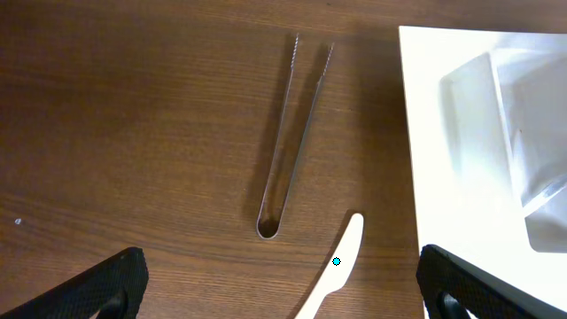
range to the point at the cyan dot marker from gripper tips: 20.0 centimetres
